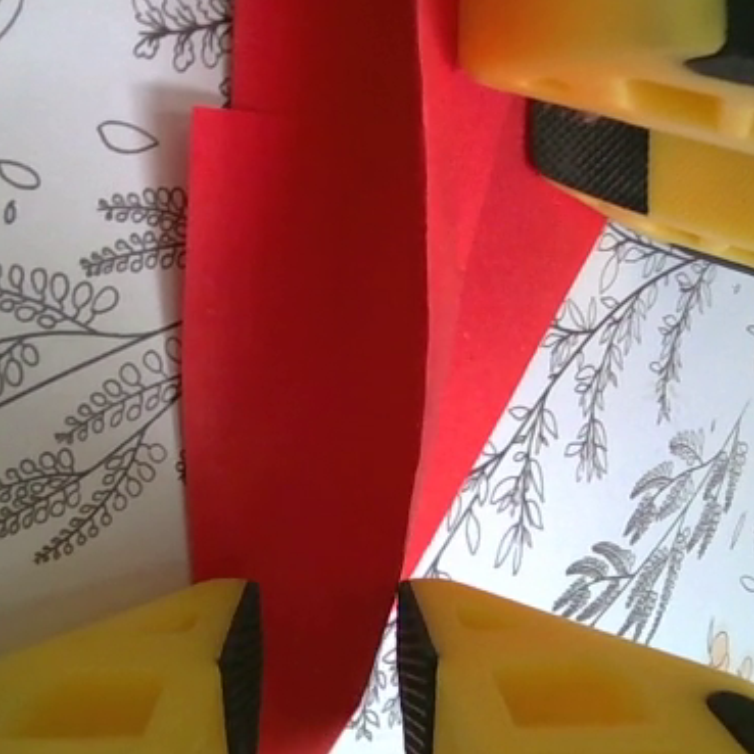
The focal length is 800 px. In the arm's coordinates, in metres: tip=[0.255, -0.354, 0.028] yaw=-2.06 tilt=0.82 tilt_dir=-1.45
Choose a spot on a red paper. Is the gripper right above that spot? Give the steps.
Red paper: at (383, 260)
Going straight down, the gripper lands at: (314, 606)
Error right in the picture ≈ 0.005 m
Error up in the picture ≈ 0.041 m
Picture right, in the arm's axes = (cos(yaw), sin(yaw)) = (cos(-2.06), sin(-2.06)) = (-0.470, -0.883)
Picture up, in the arm's axes = (-sin(yaw), cos(yaw)) = (0.883, -0.470)
Move = error right × picture right + error up × picture up = 0.005 × (-0.470, -0.883) + 0.041 × (0.883, -0.470) = (0.034, -0.024) m
Target = tip + move = (0.255, -0.354) + (0.034, -0.024) = (0.289, -0.378) m
Distance to move = √(0.034² + (-0.024)²) = 0.042 m
Lined up (within 0.02 m)? 0.042 ≥ 0.02, so no
